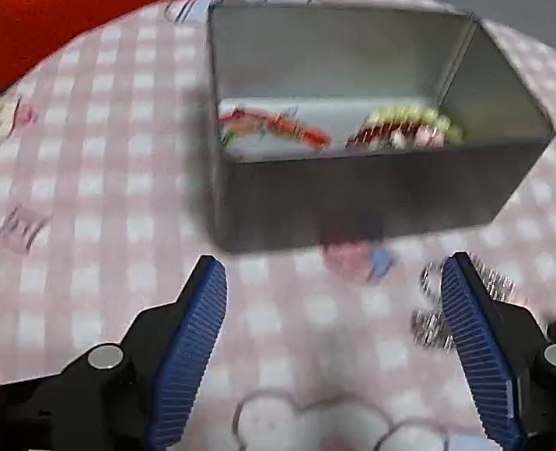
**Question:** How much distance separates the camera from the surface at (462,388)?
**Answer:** About 18.2 centimetres

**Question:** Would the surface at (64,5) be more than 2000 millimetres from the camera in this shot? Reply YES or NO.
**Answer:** NO

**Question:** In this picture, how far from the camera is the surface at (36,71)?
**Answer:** About 25.1 centimetres

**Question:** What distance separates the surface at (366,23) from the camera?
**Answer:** About 21.9 centimetres

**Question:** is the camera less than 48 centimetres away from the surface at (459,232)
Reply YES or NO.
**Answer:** YES

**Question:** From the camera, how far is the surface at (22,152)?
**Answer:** About 21.8 centimetres

